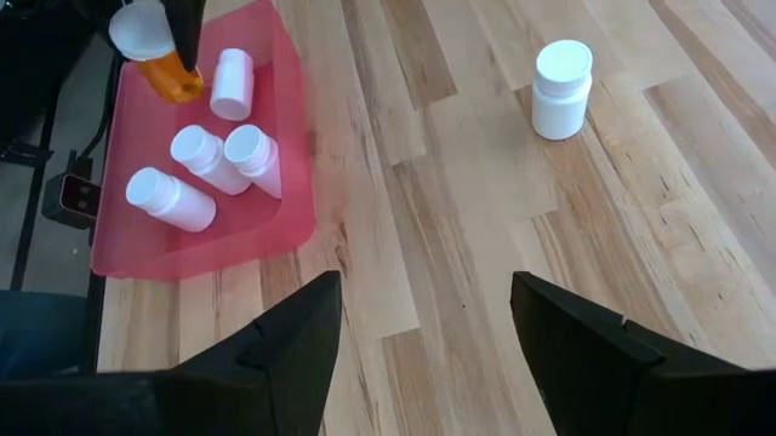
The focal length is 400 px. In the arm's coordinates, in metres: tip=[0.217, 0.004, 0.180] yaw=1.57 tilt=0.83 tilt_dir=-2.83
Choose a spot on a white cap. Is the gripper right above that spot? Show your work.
White cap: at (158, 55)
Where the gripper would land: (500, 349)
Offset right in the picture ≈ -0.199 m
Offset up in the picture ≈ 0.189 m
Picture right, in the arm's axes = (cos(yaw), sin(yaw)) = (cos(1.57), sin(1.57)) = (0.001, 1.000)
Picture up, in the arm's axes = (-sin(yaw), cos(yaw)) = (-1.000, 0.001)
Move = offset right · picture right + offset up · picture up = -0.199 · (0.001, 1.000) + 0.189 · (-1.000, 0.001) = (-0.189, -0.199) m
Goal = tip + move = (0.217, 0.004) + (-0.189, -0.199) = (0.028, -0.195) m
Distance to move = √((-0.189)² + (-0.199)²) = 0.274 m
Lined up (within 0.02 m)? 0.274 ≥ 0.02, so no
